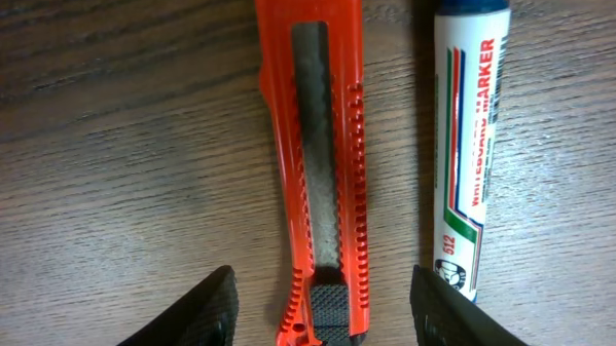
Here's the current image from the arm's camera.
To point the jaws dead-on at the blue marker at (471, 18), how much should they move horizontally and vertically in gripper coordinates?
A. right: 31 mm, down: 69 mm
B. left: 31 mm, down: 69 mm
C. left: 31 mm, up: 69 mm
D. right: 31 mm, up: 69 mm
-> D
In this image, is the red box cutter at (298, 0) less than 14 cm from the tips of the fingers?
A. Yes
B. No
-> A
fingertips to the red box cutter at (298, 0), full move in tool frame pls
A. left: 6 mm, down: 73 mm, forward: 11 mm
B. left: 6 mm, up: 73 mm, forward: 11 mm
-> B
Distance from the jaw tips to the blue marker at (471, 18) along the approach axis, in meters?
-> 0.005 m
